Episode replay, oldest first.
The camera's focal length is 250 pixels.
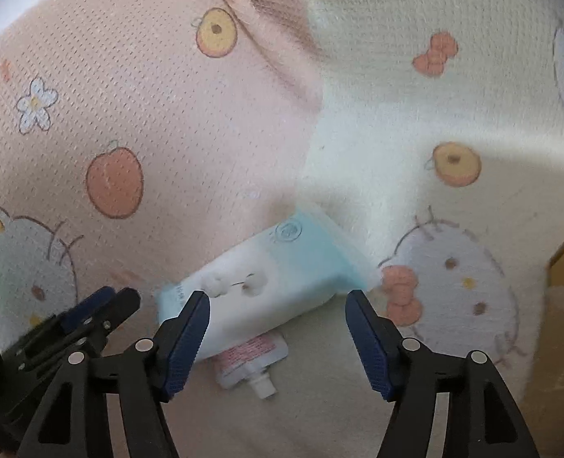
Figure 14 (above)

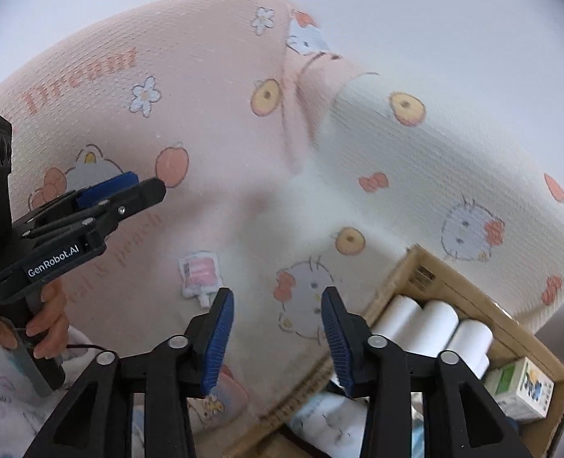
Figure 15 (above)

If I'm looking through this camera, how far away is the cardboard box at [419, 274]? 8.9 in.
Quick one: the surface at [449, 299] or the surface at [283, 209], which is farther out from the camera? The surface at [283, 209].
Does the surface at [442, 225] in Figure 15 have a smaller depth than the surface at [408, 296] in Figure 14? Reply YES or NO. NO.
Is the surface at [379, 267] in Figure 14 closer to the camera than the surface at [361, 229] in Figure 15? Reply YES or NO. YES.
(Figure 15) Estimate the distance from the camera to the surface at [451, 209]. 12.7 in.
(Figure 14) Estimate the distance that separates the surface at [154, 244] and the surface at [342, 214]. 7.7 in.
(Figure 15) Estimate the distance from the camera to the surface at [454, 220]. 12.9 in.
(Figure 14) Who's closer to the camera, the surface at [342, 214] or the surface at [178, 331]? The surface at [178, 331].
